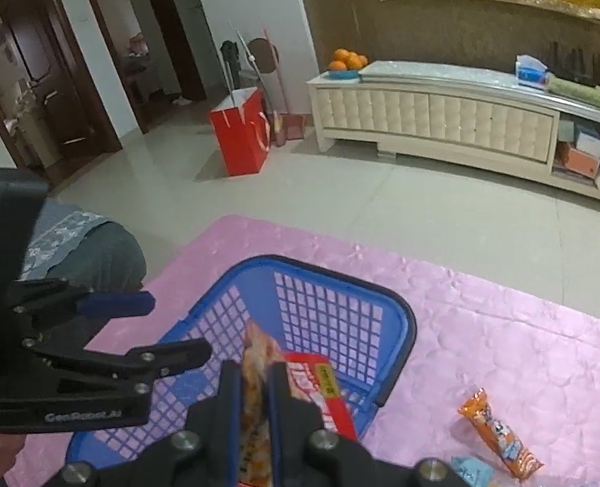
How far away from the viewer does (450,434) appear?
11.49 inches

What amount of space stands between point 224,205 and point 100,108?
1820 millimetres

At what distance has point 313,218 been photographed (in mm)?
1384

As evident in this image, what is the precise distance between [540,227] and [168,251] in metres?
1.49

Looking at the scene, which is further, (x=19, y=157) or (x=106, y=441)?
(x=19, y=157)

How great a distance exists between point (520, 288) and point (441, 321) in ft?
2.50

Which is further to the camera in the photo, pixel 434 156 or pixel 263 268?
pixel 434 156

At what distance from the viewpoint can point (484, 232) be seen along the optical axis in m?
1.16

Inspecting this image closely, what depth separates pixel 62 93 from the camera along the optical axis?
8.086ft

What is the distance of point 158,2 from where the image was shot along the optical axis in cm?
277.5

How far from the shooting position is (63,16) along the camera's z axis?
74.36 inches

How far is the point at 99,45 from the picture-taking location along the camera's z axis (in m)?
2.27

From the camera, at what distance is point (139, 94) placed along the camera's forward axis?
3.84m

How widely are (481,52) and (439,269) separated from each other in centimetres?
151.4

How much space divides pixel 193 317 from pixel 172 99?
4.04 m

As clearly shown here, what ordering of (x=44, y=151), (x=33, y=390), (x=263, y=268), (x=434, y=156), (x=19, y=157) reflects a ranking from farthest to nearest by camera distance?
(x=44, y=151) → (x=19, y=157) → (x=434, y=156) → (x=263, y=268) → (x=33, y=390)

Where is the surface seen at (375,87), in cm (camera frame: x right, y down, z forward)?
(35.1, -69.4, 145.2)

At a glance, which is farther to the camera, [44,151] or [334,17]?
[44,151]

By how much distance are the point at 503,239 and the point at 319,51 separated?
1429 millimetres

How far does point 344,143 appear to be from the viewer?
6.125ft

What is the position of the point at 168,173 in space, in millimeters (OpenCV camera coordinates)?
(-786, -439, 2031)

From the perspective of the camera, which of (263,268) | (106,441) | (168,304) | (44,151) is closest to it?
(106,441)

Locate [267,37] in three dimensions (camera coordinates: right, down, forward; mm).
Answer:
(-151, -1236, 1857)
